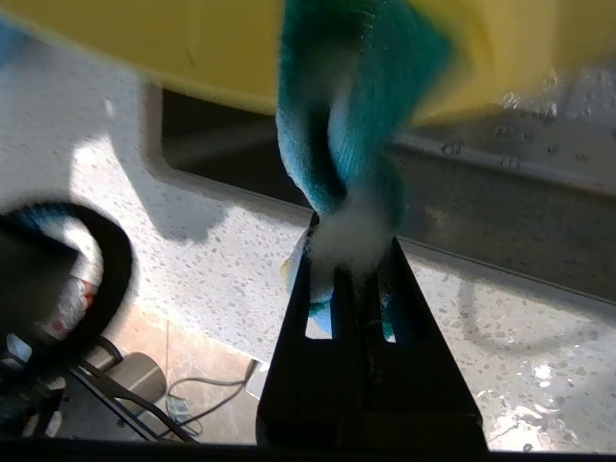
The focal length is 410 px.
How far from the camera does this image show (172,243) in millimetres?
255

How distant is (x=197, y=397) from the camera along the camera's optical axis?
57.03 inches

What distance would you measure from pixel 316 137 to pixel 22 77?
265mm

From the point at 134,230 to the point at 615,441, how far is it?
27.8cm

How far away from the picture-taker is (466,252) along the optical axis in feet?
0.663

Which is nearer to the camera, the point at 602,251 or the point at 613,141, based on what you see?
the point at 602,251

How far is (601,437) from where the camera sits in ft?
0.600

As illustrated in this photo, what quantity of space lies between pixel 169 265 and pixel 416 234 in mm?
153

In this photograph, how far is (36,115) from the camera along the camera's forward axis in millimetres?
274

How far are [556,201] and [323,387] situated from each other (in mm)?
283

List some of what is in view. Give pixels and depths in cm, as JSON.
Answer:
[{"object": "sponge", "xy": [345, 129], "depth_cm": 9.8}]

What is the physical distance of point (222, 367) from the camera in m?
1.412

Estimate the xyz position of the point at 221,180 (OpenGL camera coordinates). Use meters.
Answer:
(-0.051, 0.030, -0.248)

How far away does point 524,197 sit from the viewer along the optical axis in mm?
291

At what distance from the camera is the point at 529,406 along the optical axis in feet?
0.630

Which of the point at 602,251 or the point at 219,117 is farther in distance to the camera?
the point at 219,117

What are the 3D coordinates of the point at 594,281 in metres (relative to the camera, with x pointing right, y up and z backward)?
(0.133, -0.023, -0.191)
